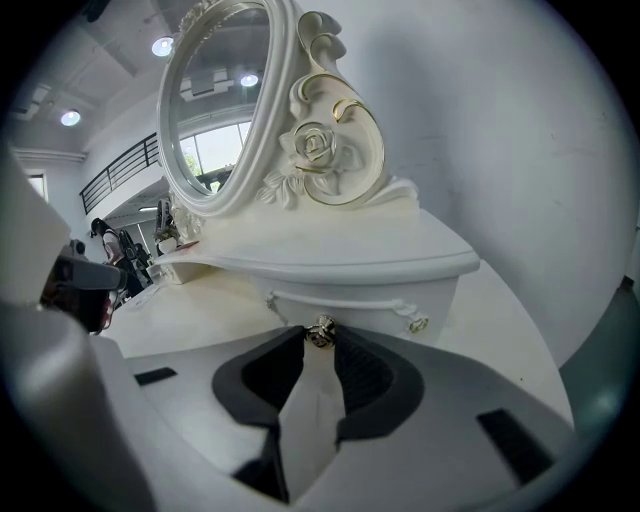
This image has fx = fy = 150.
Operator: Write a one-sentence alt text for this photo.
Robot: A robot gripper reaches toward a metallic knob on an ornate white vanity with a carved rose and gold trim.
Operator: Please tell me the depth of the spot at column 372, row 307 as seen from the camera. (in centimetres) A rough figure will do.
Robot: 10
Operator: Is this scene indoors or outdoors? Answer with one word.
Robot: Indoors
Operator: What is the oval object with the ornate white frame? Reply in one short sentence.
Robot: It is a mirror.
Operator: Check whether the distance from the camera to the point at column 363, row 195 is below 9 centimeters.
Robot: No.
